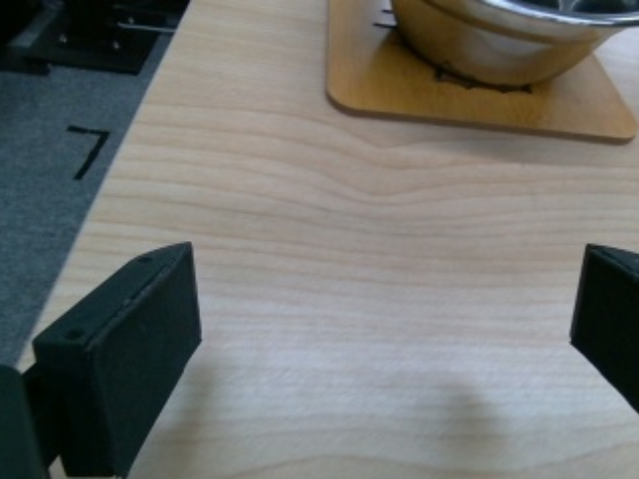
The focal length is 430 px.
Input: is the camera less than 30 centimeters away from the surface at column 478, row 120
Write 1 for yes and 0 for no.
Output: 1
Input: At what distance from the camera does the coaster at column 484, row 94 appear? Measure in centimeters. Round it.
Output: Approx. 19 centimeters.
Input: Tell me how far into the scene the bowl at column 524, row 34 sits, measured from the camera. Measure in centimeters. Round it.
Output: Approx. 15 centimeters.
